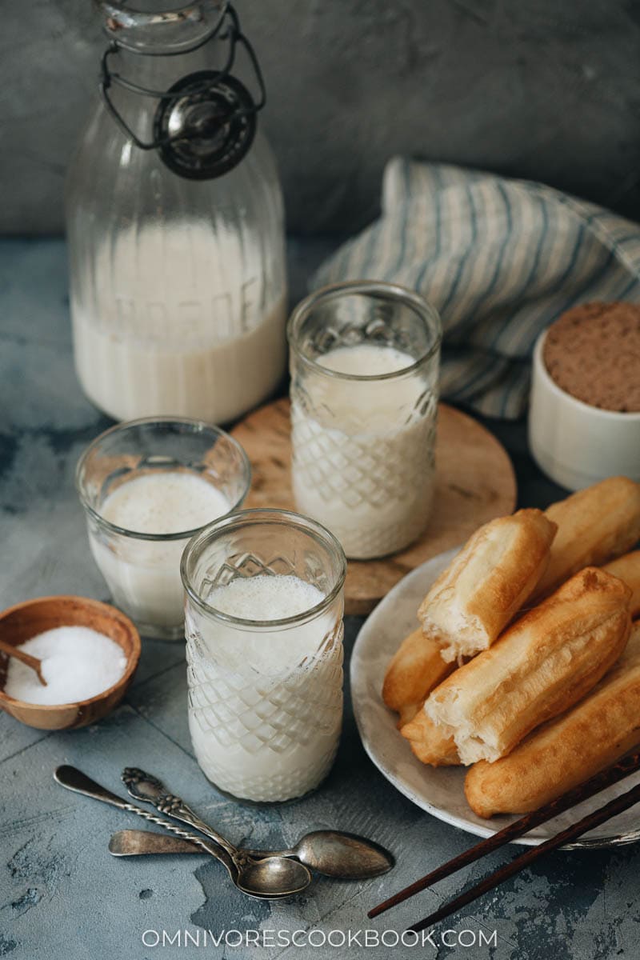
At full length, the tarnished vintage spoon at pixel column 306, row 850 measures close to 126 millimetres.
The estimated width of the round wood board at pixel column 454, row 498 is 141 millimetres.
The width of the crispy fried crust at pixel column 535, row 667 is 43 millimetres.
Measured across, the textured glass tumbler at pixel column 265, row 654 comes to 68 millimetres.
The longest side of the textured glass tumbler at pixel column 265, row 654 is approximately 129 millimetres.
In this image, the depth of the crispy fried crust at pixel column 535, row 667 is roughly 791 millimetres.
